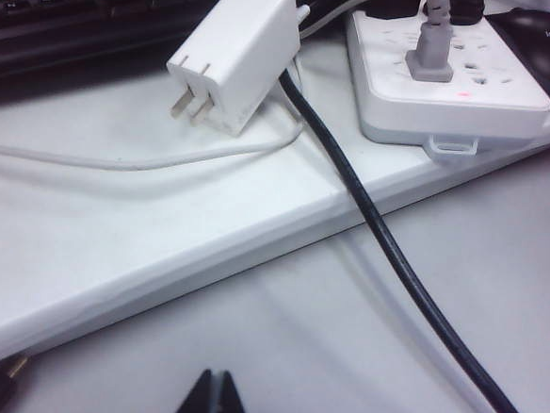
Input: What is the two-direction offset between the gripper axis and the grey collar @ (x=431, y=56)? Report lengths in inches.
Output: 3.8 to the right, then 1.5 up
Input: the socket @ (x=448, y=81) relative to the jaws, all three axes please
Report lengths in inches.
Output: 4.2 to the right, then 1.1 up, then 6.3 forward
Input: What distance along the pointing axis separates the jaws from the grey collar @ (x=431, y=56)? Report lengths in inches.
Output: 6.4
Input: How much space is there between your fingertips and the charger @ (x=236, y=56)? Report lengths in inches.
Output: 5.8
